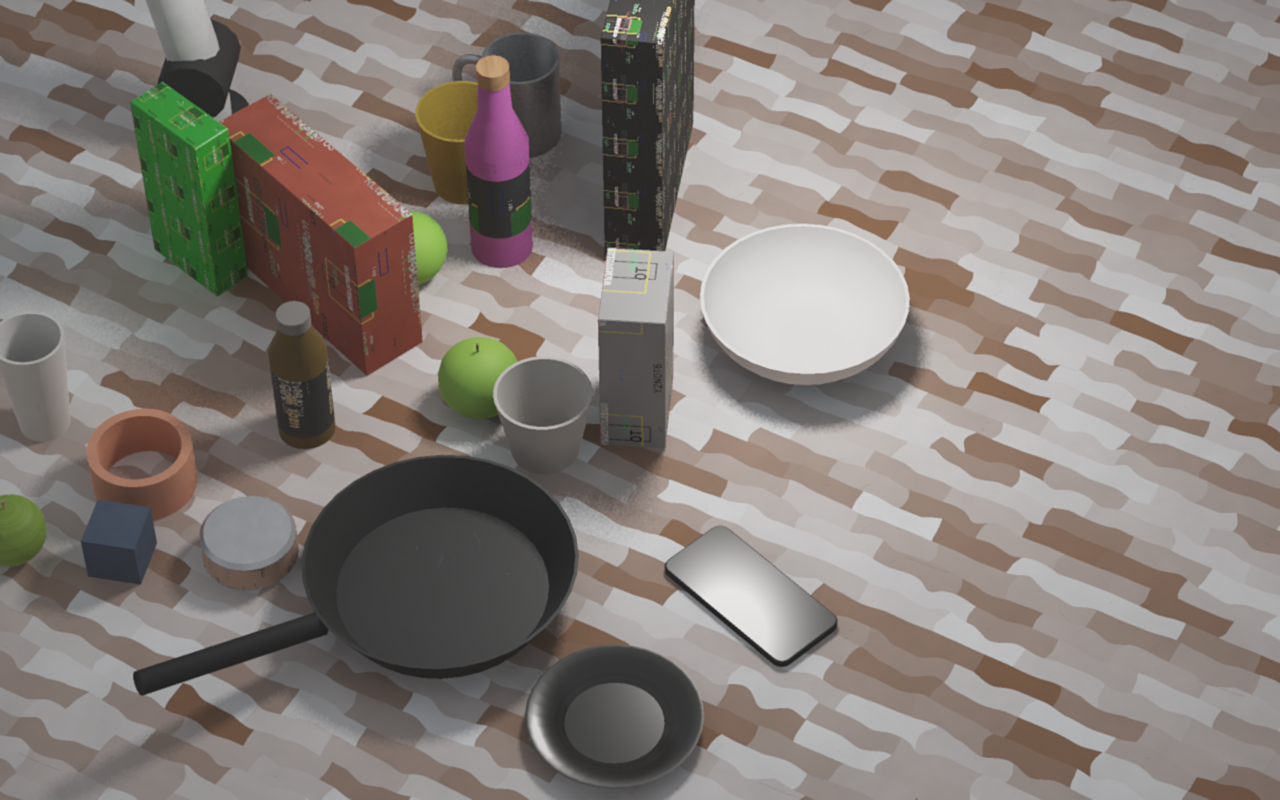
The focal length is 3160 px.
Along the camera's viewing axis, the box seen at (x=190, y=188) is 2.92 m out.
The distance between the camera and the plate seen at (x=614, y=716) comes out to 2.67 m.
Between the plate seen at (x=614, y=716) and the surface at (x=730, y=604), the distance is 0.15 m.
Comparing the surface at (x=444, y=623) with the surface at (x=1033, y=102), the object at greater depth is the surface at (x=1033, y=102).
